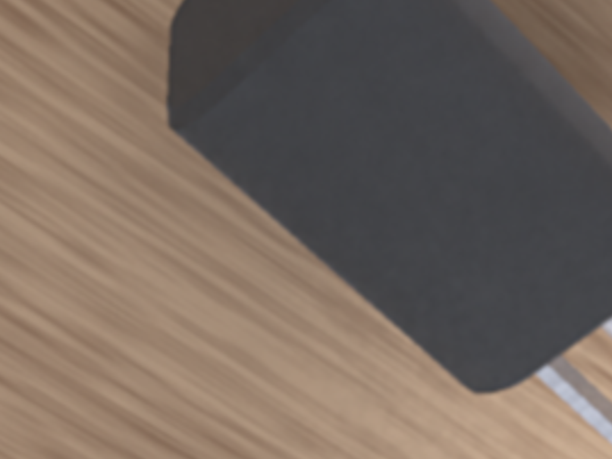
Taking the plug at (422, 144) as the reference, how far behind it is the surface at (3, 414) in depth?
[a] 4.9 centimetres [b] 7.3 centimetres [c] 3.2 centimetres [d] 11.0 centimetres
[a]
Taking the surface at (308, 130) as the reference, how far behind it is the surface at (210, 194) in depth?
[a] 3.6 centimetres [b] 5.5 centimetres
[a]
Taking the surface at (342, 153) as the reference, how far behind it is the surface at (340, 287) in depth?
[a] 9.2 centimetres [b] 4.2 centimetres [c] 13.5 centimetres [d] 6.2 centimetres
[b]
Estimate how far from the lens the surface at (258, 148) is.
[a] 11.9 centimetres [b] 37.1 centimetres [c] 25.4 centimetres [d] 17.4 centimetres
[a]
